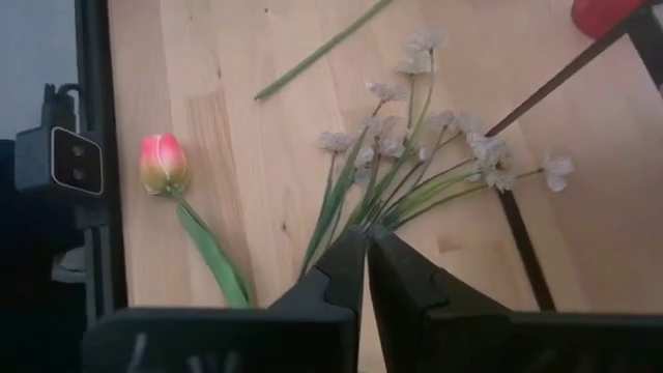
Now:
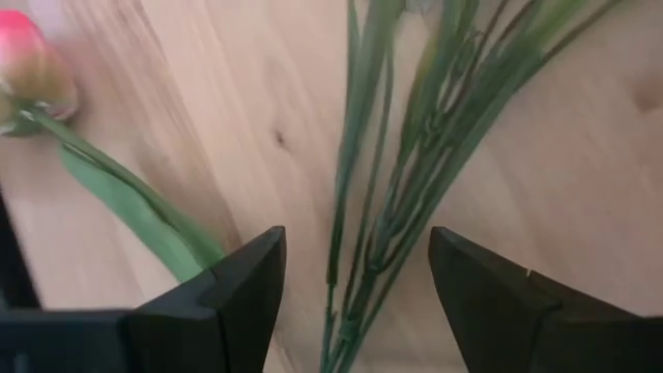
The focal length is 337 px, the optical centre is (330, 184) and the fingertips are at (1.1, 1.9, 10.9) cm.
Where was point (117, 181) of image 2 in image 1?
[202, 230]
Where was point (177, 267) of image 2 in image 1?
[221, 281]
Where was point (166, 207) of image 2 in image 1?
[224, 249]
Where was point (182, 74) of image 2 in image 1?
[243, 184]
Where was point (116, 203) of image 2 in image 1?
[198, 240]
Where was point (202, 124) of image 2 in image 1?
[247, 211]
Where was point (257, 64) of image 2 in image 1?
[281, 189]
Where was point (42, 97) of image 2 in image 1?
[177, 182]
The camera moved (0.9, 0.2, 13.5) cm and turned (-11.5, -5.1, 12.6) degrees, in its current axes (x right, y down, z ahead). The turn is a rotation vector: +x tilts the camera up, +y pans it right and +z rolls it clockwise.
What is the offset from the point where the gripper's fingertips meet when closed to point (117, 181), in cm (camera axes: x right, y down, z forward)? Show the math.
Match in image 1: (202, 230)
Lens distortion: small
With the camera's turn undone = (202, 230) rotated by (11.5, 5.1, -12.6) degrees = (242, 185)
Shift in x = 242 - 117 = 125 px
Pixels from centre = 242 - 330 = -88 px
Depth = (focal length · move right - pixels from centre · move ahead) / shift = (337 · 0.9 - (-88) · 13.5) / 125 = (303.3 - (-1188)) / 125 = 1491.3 / 125 = 11.9 cm
Right of the camera = (x - centre x) · depth / focal length = (117 - 330) · 11.9 / 337 = -7.5 cm
Down from the camera = (y - centre y) · depth / focal length = (181 - 184) · 11.9 / 337 = -0.1 cm
Offset = (right, down, depth) - fingertips = (-7.5, -0.1, 11.9) - (1.1, 1.9, 10.9) = (-8.6, -2.0, 1.0) cm
Is that point where the fingertips would close? no
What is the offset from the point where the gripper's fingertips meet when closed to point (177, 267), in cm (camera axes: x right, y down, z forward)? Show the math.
Match in image 1: (221, 281)
Lens distortion: small
With the camera's turn undone = (221, 281) rotated by (11.5, 5.1, -12.6) degrees = (272, 227)
Shift in x = 272 - 177 = 95 px
Pixels from centre = 272 - 330 = -58 px
Depth = (focal length · move right - pixels from centre · move ahead) / shift = (337 · 0.9 - (-58) · 13.5) / 95 = (303.3 - (-783)) / 95 = 1086.3 / 95 = 11.4 cm
Right of the camera = (x - centre x) · depth / focal length = (177 - 330) · 11.4 / 337 = -5.2 cm
Down from the camera = (y - centre y) · depth / focal length = (267 - 184) · 11.4 / 337 = 2.8 cm
Offset = (right, down, depth) - fingertips = (-5.2, 2.8, 11.4) - (1.1, 1.9, 10.9) = (-6.3, 0.9, 0.5) cm
Is that point where the fingertips would close? no
